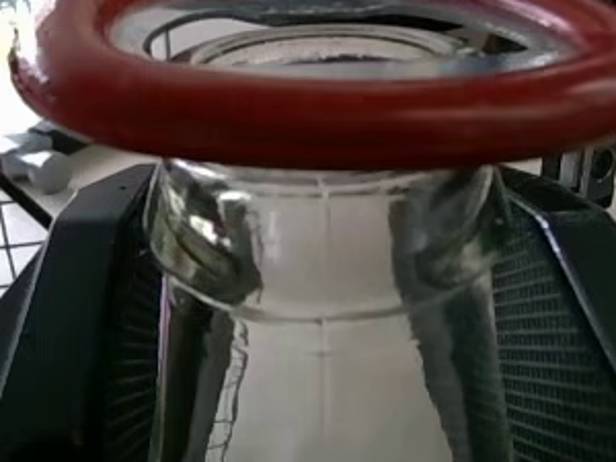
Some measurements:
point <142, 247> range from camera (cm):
7.4
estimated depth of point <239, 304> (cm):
7.1
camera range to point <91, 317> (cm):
6.7
